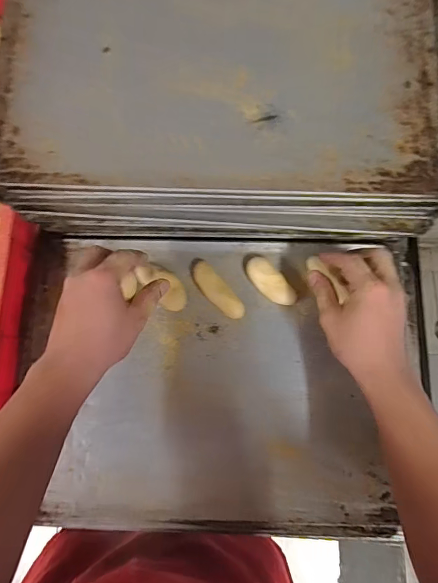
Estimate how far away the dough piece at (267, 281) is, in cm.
50.5
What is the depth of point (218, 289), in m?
0.492
